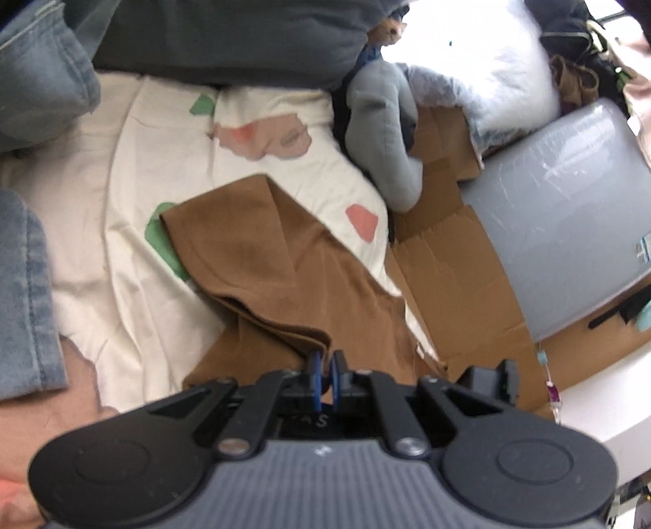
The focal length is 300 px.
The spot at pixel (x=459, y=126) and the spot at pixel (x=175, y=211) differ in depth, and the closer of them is the spot at pixel (x=175, y=211).
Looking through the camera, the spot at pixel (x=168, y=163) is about 22.3 centimetres away.
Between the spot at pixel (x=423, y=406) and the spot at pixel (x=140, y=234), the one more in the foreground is the spot at pixel (x=423, y=406).
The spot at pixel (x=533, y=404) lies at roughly 53.2 centimetres from the camera.
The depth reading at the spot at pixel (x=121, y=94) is 20.5 centimetres.
